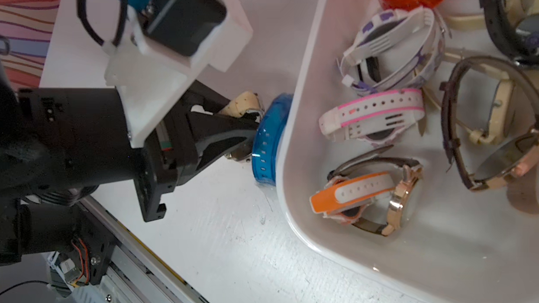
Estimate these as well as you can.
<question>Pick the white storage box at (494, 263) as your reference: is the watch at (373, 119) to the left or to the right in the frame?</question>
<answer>Left.</answer>
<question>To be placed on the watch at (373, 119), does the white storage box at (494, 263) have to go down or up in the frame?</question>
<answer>Up.</answer>
